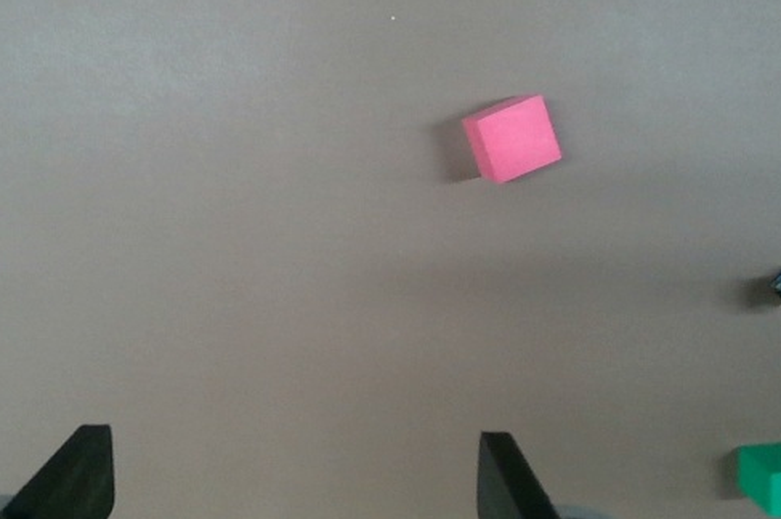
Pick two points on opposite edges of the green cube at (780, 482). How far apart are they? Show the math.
Real size ~ 7.1 cm
Opposite edges: (780, 444), (780, 516)
Size in pixels = 516 - 444 = 72 px
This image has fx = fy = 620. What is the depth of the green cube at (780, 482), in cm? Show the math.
Distance = focal length * real size / size in pixels = 620 * 7.1 / 72 = 61.1 cm
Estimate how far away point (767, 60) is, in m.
0.578
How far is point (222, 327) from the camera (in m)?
0.626
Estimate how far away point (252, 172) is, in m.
0.596
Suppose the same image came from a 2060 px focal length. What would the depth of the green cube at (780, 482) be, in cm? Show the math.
Distance = focal length * real size / size in pixels = 2060 * 7.1 / 72 = 203.1 cm
